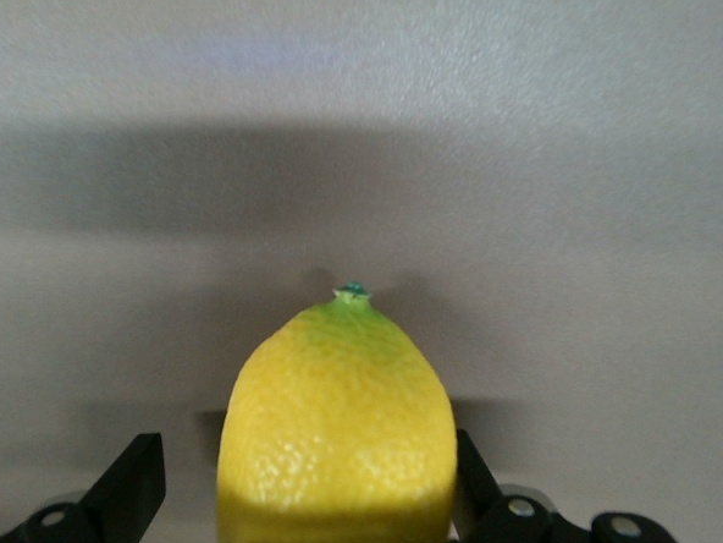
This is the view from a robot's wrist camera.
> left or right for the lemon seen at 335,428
right
